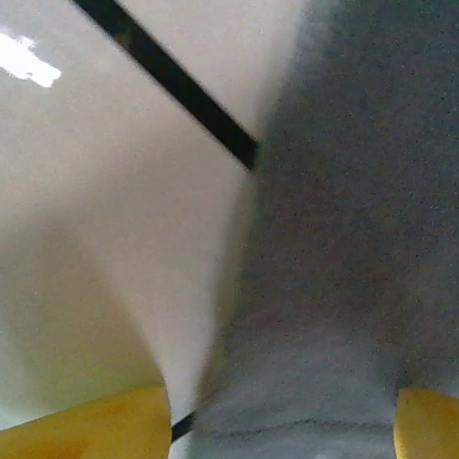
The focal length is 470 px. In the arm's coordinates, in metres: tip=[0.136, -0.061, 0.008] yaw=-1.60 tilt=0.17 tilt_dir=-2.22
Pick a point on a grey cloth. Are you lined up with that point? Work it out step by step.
Grey cloth: at (453, 241)
Where the gripper would land: (280, 397)
Offset right in the picture ≈ 0.029 m
Offset up in the picture ≈ 0.036 m
Picture right, in the arm's axes = (cos(yaw), sin(yaw)) = (cos(-1.60), sin(-1.60)) = (-0.029, -1.000)
Picture up, in the arm's axes = (-sin(yaw), cos(yaw)) = (1.000, -0.029)
Move = offset right × picture right + offset up × picture up = 0.029 × (-0.029, -1.000) + 0.036 × (1.000, -0.029) = (0.035, -0.030) m
Goal = tip + move = (0.136, -0.061) + (0.035, -0.030) = (0.171, -0.091) m
Length of the move = √(0.035² + (-0.030)²) = 0.046 m
Lined up (within 0.02 m)? 0.046 ≥ 0.02, so no
